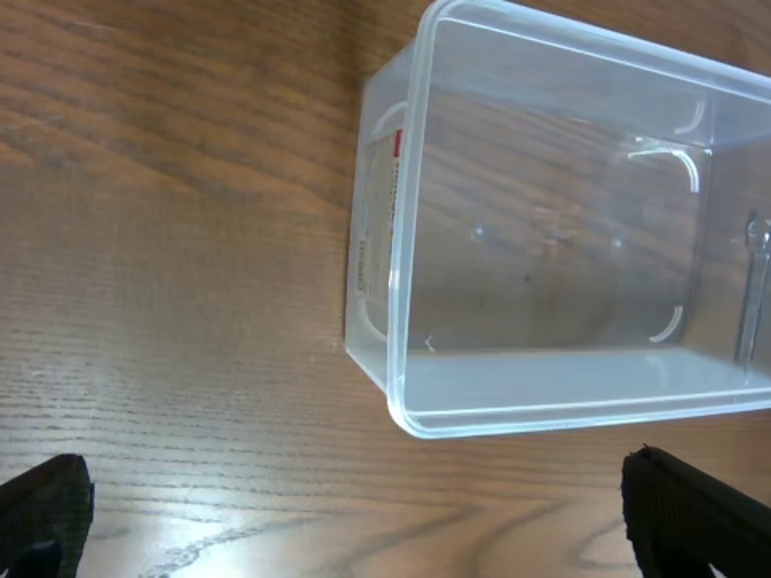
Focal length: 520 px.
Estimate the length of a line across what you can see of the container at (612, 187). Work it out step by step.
Real size ≈ 19.1 cm
Edges: (592, 424), (625, 35)
Size in the image = √((625 − 592)² + (424 − 35)²) = 390 px
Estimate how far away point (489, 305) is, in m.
0.346
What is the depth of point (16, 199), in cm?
24.0
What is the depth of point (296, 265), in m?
0.294
